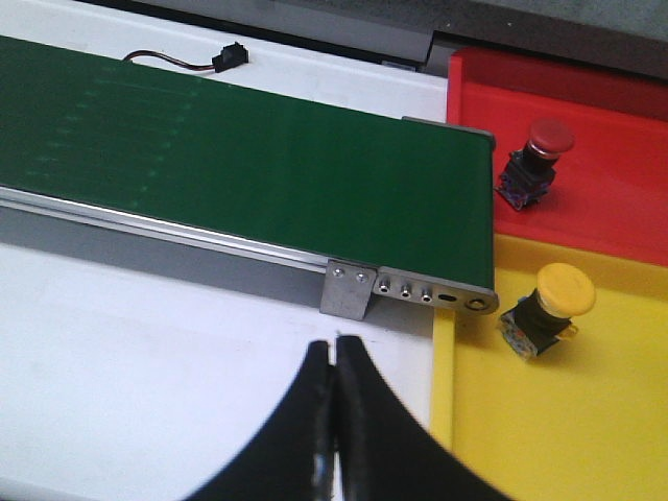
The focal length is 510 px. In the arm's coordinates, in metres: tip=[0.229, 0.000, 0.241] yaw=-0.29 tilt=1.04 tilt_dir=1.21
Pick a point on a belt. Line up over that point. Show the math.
Belt: pixel (239, 167)
Where the gripper would land: below the picture
Error right in the picture ≈ -0.054 m
Error up in the picture ≈ 0.225 m
Picture right, in the arm's axes = (cos(yaw), sin(yaw)) = (cos(-0.29), sin(-0.29)) = (0.958, -0.286)
Picture up, in the arm's axes = (-sin(yaw), cos(yaw)) = (0.286, 0.958)
Move = error right × picture right + error up × picture up = -0.054 × (0.958, -0.286) + 0.225 × (0.286, 0.958) = (0.013, 0.231) m
Target = tip + move = (0.229, 0.000) + (0.013, 0.231) = (0.242, 0.231) m
Distance to move = √(0.013² + 0.231²) = 0.231 m
Lined up to begin with (within 0.02 m)? 0.231 ≥ 0.02, so no
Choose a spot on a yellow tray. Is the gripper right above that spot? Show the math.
Yellow tray: pixel (586, 419)
Where the gripper would land: below the picture
Error right in the picture ≈ 0.195 m
Error up in the picture ≈ 0.077 m
Picture right, in the arm's axes = (cos(yaw), sin(yaw)) = (cos(-0.29), sin(-0.29)) = (0.958, -0.286)
Picture up, in the arm's axes = (-sin(yaw), cos(yaw)) = (0.286, 0.958)
Move = error right × picture right + error up × picture up = 0.195 × (0.958, -0.286) + 0.077 × (0.286, 0.958) = (0.209, 0.018) m
Target = tip + move = (0.229, 0.000) + (0.209, 0.018) = (0.438, 0.018) m
Distance to move = √(0.209² + 0.018²) = 0.210 m
Lined up (within 0.02 m)? 0.210 ≥ 0.02, so no
